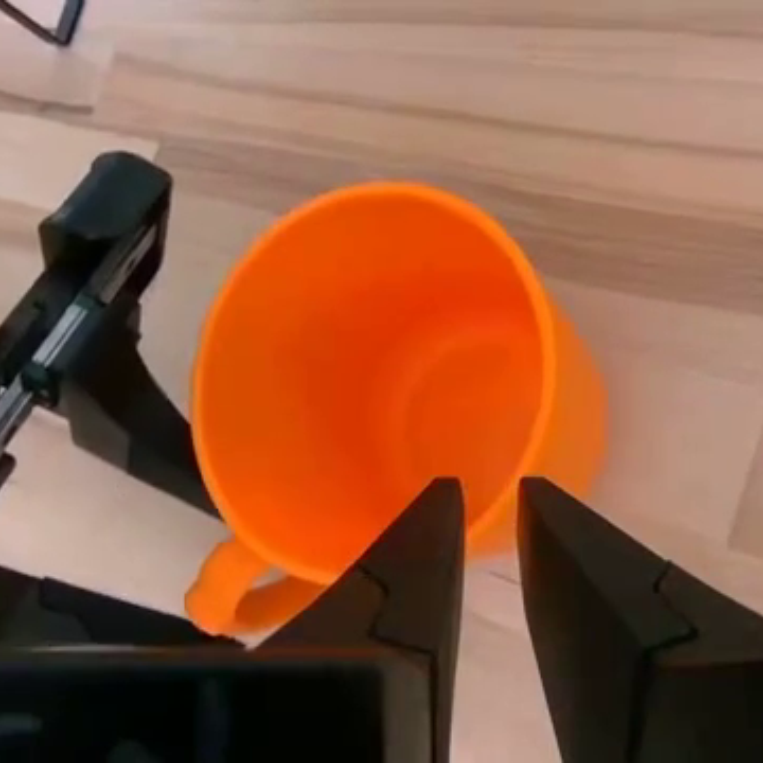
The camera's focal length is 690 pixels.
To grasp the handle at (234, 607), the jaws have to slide left.
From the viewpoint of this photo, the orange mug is 8.8 in away.
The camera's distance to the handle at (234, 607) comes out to 6.6 in.
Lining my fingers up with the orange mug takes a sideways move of 0.9 in to the left.
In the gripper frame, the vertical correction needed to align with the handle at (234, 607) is 2.1 in down.
